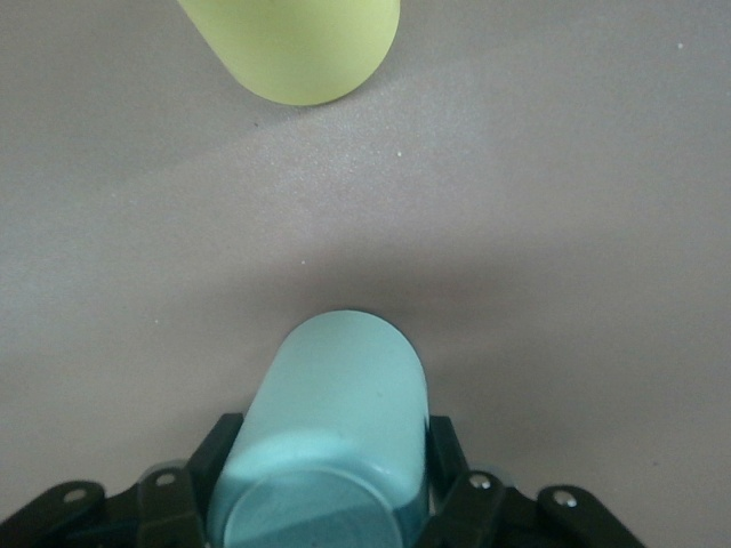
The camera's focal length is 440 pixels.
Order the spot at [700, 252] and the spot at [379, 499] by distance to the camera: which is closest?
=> The spot at [379, 499], by the look of it.
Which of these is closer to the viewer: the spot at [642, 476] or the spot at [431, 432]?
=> The spot at [431, 432] is the nearer one.
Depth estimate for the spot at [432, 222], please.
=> The camera is 7.0 inches from the spot at [432, 222].
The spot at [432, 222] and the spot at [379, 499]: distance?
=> roughly 4.2 inches
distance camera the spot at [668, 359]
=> It's about 7.1 inches away.
